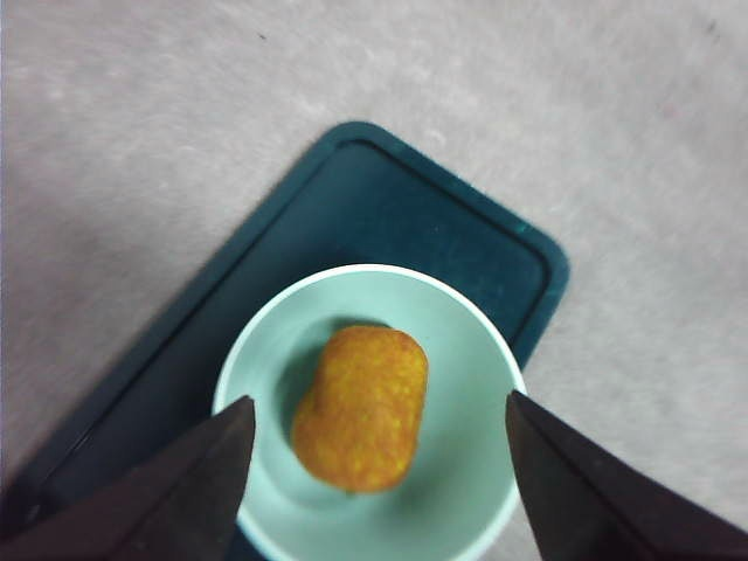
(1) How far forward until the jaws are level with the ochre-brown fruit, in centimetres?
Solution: 7.4 centimetres.
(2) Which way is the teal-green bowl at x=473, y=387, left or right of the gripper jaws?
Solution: Right.
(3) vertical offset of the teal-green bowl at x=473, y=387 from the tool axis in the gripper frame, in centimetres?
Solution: Down 5.6 centimetres.
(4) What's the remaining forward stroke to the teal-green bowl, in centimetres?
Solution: 10.0 centimetres.
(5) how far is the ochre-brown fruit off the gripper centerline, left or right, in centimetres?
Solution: Left 1.0 centimetres.
